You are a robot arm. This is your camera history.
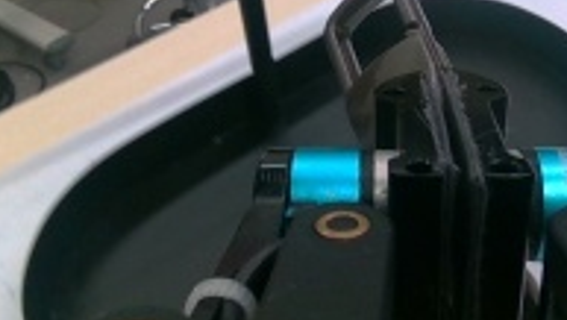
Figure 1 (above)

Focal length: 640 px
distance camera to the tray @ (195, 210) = 319 millimetres.
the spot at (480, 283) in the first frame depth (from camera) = 83 millimetres.
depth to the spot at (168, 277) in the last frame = 294 millimetres.
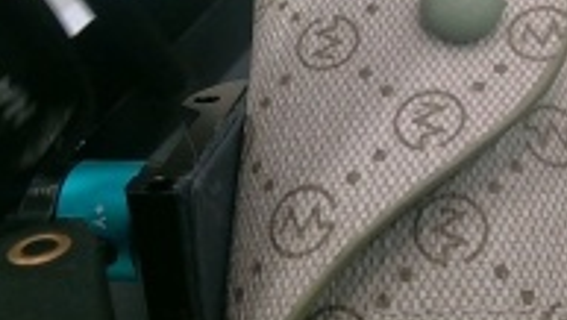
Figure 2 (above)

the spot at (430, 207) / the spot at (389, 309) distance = 12 millimetres.
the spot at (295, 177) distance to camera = 72 millimetres.
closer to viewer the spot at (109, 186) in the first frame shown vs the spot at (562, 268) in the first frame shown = The spot at (562, 268) in the first frame shown.
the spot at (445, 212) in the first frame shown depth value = 84 millimetres.
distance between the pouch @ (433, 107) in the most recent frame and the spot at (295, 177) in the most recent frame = 17 millimetres.
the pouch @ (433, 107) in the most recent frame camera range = 69 millimetres.
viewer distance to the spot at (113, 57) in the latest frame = 179 millimetres.
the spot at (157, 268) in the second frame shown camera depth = 73 millimetres.
